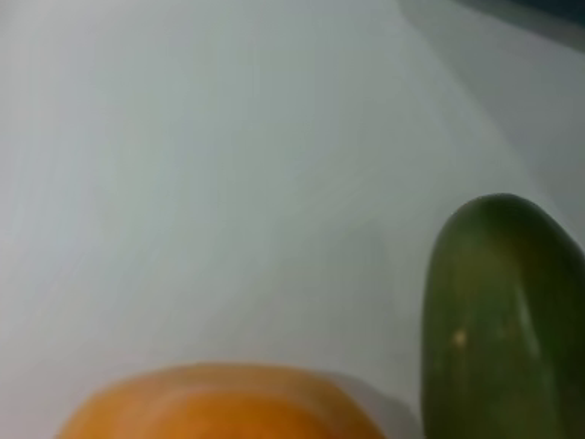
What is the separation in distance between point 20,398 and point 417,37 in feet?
0.47

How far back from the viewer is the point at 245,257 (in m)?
0.24

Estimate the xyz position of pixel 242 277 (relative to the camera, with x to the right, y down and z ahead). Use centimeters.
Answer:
(-1.3, 1.5, 23.6)

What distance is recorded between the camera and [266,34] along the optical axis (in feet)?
0.86

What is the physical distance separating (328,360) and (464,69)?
0.09m

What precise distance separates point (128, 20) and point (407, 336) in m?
0.12

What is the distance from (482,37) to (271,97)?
0.06m

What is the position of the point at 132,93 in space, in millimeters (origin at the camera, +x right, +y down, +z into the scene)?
(-44, -35, 257)

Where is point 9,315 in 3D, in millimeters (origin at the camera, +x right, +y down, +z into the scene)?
(-71, 24, 235)

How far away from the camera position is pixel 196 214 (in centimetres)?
24.3

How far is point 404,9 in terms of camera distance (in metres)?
0.26

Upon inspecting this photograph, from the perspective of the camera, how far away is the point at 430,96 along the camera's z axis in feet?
0.83

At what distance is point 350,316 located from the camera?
232 millimetres

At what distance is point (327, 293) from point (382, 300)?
0.01 m

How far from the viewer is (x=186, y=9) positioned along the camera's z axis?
0.877ft

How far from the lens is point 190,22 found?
26.6 centimetres

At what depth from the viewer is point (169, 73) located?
25.9 centimetres

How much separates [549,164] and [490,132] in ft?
0.06
